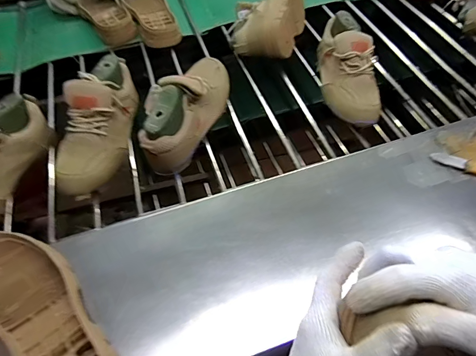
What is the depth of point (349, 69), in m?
0.661
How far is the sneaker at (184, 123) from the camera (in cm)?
64.5
